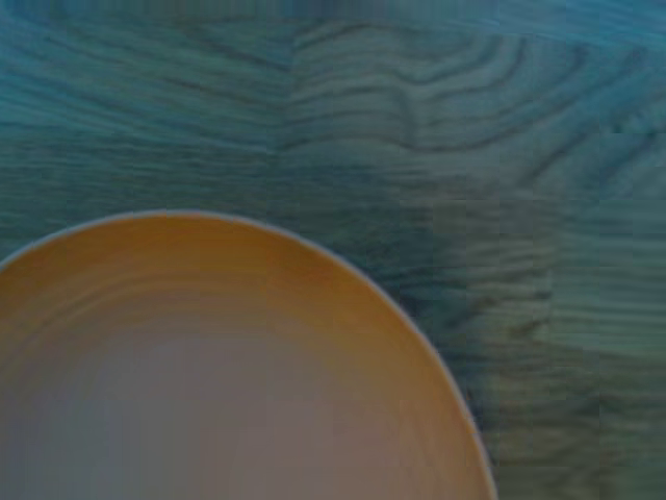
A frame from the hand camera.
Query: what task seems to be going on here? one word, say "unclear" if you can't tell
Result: Unclear
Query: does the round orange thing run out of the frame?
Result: Yes, it's cut off at the left and bottom edges.
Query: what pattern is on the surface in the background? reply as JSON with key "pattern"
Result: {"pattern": "wood grain"}
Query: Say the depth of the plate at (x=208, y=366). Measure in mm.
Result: around 206 millimeters
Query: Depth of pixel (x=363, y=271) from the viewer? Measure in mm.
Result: around 216 millimeters
